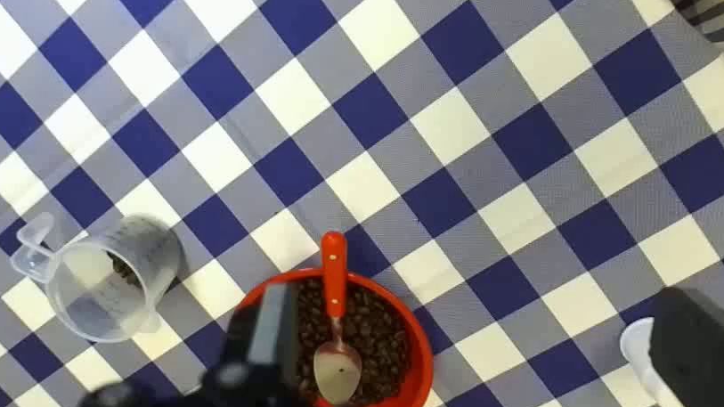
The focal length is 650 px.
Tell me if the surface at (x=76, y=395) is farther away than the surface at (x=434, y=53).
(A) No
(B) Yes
B
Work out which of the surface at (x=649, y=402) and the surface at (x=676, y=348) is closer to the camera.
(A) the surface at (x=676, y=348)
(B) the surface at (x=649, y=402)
A
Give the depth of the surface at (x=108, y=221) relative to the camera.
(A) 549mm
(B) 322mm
A
